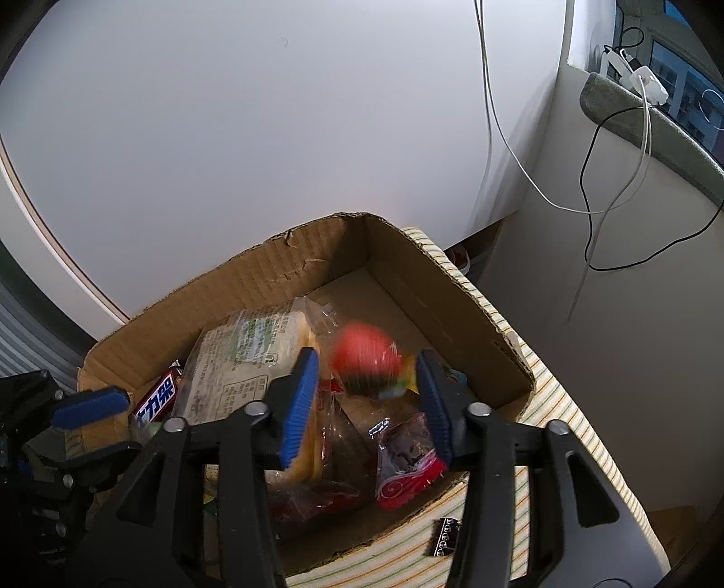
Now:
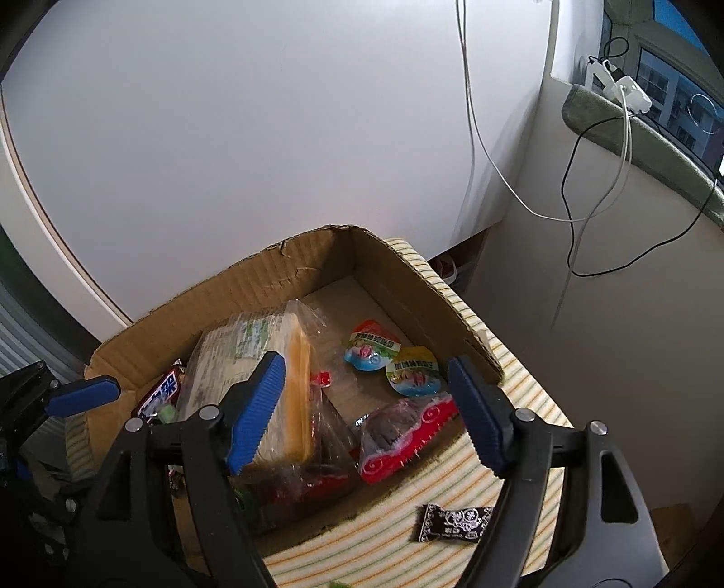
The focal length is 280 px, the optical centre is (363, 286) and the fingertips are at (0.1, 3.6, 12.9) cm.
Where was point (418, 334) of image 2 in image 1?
[438, 333]
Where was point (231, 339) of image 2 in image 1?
[232, 341]
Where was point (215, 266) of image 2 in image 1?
[217, 258]
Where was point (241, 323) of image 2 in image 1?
[243, 322]
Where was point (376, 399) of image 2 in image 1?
[393, 406]
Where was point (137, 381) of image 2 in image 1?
[134, 382]
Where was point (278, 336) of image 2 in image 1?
[284, 338]
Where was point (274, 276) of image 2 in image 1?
[279, 268]
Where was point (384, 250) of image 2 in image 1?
[402, 240]
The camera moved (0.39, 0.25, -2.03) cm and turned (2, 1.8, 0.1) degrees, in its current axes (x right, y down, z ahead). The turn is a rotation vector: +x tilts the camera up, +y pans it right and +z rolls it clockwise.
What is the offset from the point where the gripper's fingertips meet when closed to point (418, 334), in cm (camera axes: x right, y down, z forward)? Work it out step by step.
In image 1: (438, 333)
Lens distortion: too large to triangulate
Depth by eye ≈ 20.2 cm
Right of the camera = (x - centre x) · depth / focal length = (418 - 363) · 20.2 / 280 = 4.0 cm
Down from the camera = (y - centre y) · depth / focal length = (334 - 286) · 20.2 / 280 = 3.5 cm
From the fingertips = (right, down, depth) - fingertips = (4.0, 3.5, 20.2) - (0.1, 3.6, 12.9) = (3.9, -0.1, 7.3) cm
Between the fingers? no
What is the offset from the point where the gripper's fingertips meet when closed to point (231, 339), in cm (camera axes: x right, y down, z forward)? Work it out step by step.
In image 1: (232, 341)
Lens distortion: too large to triangulate
Depth by eye ≈ 16.6 cm
Right of the camera ≈ -8.6 cm
Down from the camera ≈ 3.5 cm
From the fingertips = (right, down, depth) - fingertips = (-8.6, 3.5, 16.6) - (0.1, 3.6, 12.9) = (-8.7, -0.1, 3.7) cm
Between the fingers? no
